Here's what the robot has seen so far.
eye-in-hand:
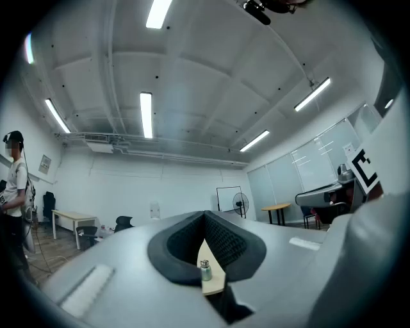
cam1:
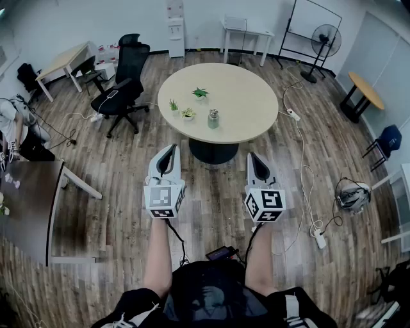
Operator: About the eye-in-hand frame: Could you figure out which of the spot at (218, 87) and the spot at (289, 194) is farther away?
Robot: The spot at (289, 194)
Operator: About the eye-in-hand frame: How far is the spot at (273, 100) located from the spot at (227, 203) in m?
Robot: Around 3.75 m
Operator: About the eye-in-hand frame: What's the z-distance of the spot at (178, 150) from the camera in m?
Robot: Around 3.76 m
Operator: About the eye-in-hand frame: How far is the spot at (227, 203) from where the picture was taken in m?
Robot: Around 3.34 m
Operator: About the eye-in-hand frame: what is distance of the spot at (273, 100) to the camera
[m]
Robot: Around 2.25 m
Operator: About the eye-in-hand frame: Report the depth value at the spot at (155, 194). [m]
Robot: Around 2.72 m
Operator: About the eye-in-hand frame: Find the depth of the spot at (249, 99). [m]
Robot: Around 2.37 m
